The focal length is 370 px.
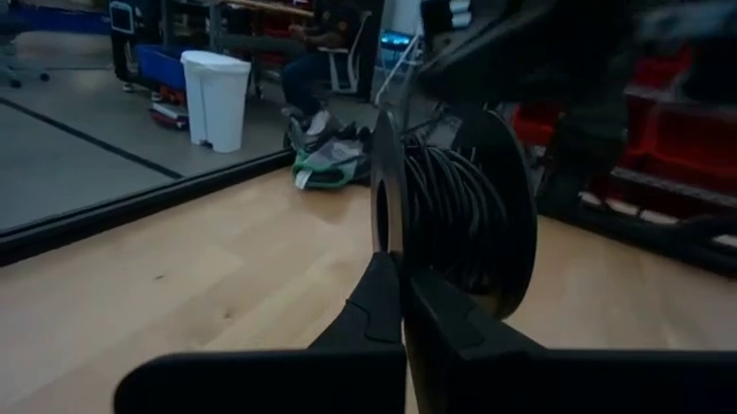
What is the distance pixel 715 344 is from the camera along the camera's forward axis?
1.086 ft

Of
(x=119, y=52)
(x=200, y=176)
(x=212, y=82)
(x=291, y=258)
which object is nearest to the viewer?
(x=291, y=258)

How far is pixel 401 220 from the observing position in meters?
0.104

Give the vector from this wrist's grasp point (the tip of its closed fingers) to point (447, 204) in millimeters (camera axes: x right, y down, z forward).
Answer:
(13, -21, 2)

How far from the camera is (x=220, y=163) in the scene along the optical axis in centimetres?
255.2

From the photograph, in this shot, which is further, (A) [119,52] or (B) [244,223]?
(A) [119,52]

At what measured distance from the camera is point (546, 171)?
0.521m

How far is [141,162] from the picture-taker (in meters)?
2.374

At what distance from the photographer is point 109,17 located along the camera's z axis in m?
3.437

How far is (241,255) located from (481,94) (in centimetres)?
25.7

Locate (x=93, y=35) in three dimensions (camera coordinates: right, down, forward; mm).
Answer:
(-3312, -2094, 4404)

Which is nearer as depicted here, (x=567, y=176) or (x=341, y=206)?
(x=341, y=206)

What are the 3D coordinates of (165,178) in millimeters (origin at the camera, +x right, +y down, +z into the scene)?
(-1240, -188, 2233)

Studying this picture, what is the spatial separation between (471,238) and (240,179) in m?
0.405

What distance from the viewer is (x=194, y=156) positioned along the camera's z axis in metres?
2.577

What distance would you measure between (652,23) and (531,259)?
4.44 inches

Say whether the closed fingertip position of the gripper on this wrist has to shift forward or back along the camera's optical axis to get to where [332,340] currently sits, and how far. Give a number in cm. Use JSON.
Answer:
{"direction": "back", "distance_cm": 4.9}

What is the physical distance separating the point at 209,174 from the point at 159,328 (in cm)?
22.6

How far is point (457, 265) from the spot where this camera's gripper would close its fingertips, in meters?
0.017

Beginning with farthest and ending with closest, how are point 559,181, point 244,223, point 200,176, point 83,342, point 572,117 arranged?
point 559,181 → point 572,117 → point 200,176 → point 244,223 → point 83,342

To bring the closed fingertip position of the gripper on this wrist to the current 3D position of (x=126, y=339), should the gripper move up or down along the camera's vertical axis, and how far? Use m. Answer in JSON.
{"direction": "down", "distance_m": 0.064}

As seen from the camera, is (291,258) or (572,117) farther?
(572,117)

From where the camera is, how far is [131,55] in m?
3.540

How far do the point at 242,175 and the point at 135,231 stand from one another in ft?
0.501

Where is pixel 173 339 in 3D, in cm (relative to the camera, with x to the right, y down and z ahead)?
(-12.9, 8.5, 24.2)

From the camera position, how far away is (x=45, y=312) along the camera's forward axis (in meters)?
0.244

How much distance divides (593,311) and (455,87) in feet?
0.980
